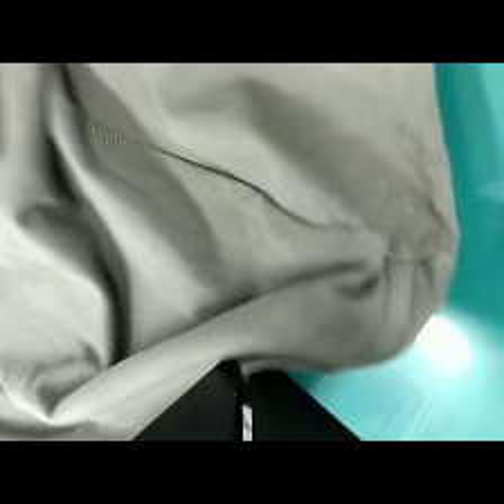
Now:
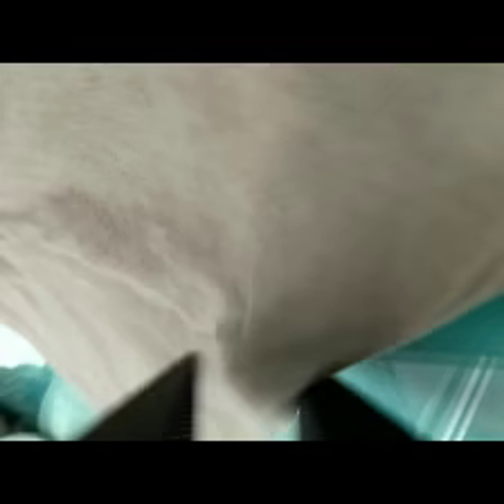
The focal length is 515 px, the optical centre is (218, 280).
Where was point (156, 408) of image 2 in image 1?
on the gripper
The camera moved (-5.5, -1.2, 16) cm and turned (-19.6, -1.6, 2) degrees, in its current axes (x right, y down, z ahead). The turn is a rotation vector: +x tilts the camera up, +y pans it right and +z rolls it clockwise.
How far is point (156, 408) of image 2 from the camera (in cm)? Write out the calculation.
Match in image 1: it moves with the camera, so can't triangulate
Depth by eye ≈ 14.3 cm
